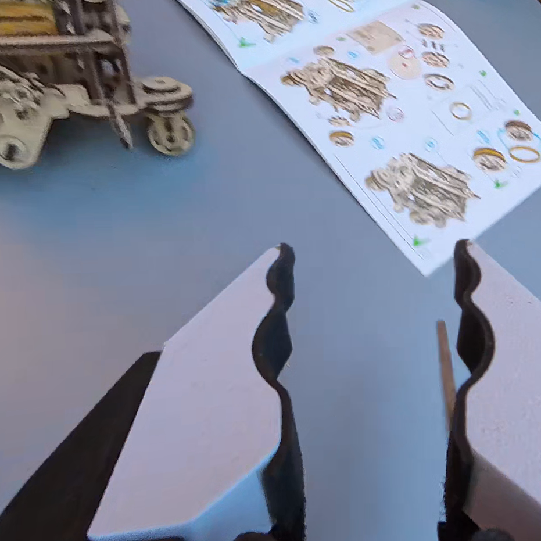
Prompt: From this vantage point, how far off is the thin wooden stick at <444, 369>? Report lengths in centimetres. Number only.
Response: 20.3

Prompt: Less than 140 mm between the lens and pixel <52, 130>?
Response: no

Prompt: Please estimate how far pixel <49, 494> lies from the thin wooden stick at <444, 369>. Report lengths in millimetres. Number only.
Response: 170

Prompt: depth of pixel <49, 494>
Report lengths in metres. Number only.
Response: 0.074

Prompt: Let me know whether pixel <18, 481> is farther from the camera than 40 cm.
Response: no

